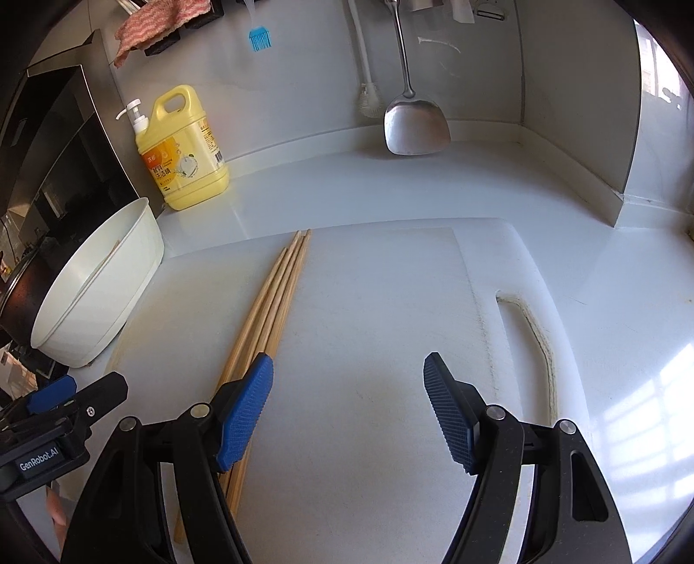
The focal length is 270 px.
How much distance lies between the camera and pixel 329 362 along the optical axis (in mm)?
150

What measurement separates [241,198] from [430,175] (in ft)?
0.883

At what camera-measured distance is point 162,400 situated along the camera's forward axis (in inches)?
5.89

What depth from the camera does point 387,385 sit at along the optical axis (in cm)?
13.5

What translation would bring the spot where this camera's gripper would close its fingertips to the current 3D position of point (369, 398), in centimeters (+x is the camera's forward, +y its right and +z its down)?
(0.3, 1.0, 1.7)

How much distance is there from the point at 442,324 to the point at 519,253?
0.317ft

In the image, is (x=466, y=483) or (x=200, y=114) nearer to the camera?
(x=466, y=483)

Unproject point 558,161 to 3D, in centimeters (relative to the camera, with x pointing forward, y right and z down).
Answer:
(26.8, 31.2, -20.1)

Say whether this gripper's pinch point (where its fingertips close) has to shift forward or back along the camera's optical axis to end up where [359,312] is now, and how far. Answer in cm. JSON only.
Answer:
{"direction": "forward", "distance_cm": 4.0}

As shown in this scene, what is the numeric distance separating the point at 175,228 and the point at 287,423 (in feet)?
1.249

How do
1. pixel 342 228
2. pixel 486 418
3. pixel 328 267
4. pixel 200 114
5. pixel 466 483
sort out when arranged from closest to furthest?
pixel 486 418 < pixel 466 483 < pixel 328 267 < pixel 342 228 < pixel 200 114

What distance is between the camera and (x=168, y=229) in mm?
368

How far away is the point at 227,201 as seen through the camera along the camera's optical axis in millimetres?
366

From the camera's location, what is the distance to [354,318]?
0.168 m

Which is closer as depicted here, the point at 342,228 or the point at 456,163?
the point at 342,228

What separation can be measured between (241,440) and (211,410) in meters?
0.014

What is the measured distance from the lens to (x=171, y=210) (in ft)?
1.430

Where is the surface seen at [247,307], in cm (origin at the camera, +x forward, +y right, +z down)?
(19.2, -7.7, 0.8)

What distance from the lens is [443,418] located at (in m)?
0.086

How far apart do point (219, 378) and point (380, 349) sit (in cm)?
10.3

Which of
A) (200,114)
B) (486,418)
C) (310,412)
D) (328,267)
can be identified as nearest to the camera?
(486,418)

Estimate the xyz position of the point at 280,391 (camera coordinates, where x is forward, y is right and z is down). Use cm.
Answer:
(14.3, -3.9, 5.4)

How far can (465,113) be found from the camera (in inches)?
13.61

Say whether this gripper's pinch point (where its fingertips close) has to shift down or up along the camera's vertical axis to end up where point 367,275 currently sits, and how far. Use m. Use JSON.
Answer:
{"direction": "up", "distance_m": 0.051}

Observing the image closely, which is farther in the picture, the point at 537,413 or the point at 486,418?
the point at 537,413

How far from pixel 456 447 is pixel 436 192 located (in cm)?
26.0

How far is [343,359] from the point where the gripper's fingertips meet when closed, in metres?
0.021
